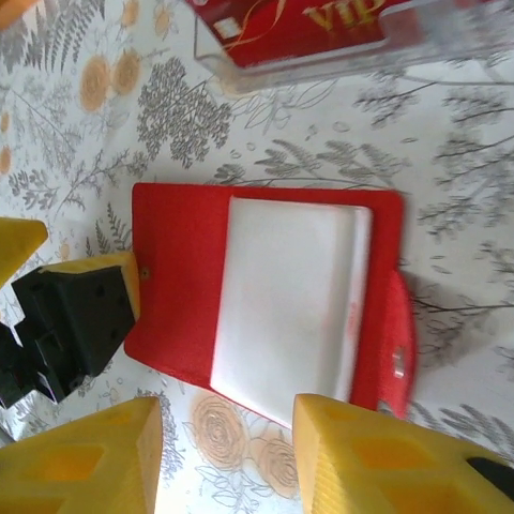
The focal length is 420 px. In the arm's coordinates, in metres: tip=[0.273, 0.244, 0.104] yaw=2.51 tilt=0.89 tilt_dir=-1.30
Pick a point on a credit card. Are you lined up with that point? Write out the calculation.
Credit card: at (305, 26)
Where the gripper would land, going straight down: (387, 361)
Error right in the image ~ -0.017 m
Error up in the image ~ 0.129 m
Image right, in the arm's axes = (cos(yaw), sin(yaw)) = (cos(2.51), sin(2.51)) = (-0.807, 0.590)
Image up, in the arm's axes = (-sin(yaw), cos(yaw)) = (-0.590, -0.807)
Move = error right * image right + error up * image up = -0.017 * (-0.807, 0.590) + 0.129 * (-0.590, -0.807) = (-0.062, -0.114) m
New position = tip + move = (0.273, 0.244) + (-0.062, -0.114) = (0.211, 0.130) m
Distance to move = sqrt((-0.062)**2 + (-0.114)**2) = 0.130 m
Lined up (within 0.02 m)? 0.130 >= 0.02, so no
